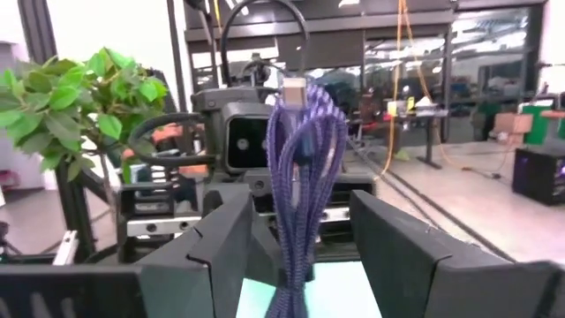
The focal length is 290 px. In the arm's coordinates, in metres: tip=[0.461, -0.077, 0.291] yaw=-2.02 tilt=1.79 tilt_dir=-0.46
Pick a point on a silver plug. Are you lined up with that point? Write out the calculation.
Silver plug: pixel (294, 88)
Going straight down, the gripper lands at: (307, 207)
Gap right in the picture ≈ -0.004 m
Gap up in the picture ≈ 0.000 m
Picture right, in the arm's axes = (cos(yaw), sin(yaw)) = (cos(-2.02), sin(-2.02)) = (-0.434, -0.901)
Picture up, in the arm's axes = (-sin(yaw), cos(yaw)) = (0.901, -0.434)
Move = gap right × picture right + gap up × picture up = -0.004 × (-0.434, -0.901) + 0.000 × (0.901, -0.434) = (0.002, 0.004) m
Target = tip + move = (0.461, -0.077) + (0.002, 0.004) = (0.463, -0.073) m
Distance to move = √(0.002² + 0.004²) = 0.004 m
Lined up (within 0.02 m)? 0.004 < 0.02, so yes
